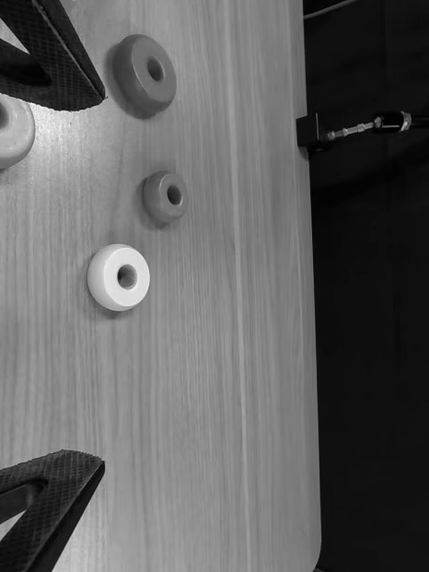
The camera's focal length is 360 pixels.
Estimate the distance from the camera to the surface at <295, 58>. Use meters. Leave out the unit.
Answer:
0.563
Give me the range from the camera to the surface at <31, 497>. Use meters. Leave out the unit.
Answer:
0.080
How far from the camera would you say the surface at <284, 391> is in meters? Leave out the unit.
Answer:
0.503
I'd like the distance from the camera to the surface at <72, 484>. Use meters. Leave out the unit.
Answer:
0.080
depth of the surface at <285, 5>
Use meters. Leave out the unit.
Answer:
0.543
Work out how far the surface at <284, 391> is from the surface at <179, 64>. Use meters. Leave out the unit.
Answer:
0.418
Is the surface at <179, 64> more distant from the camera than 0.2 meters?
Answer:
Yes.
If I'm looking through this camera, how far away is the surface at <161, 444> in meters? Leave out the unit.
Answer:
0.312
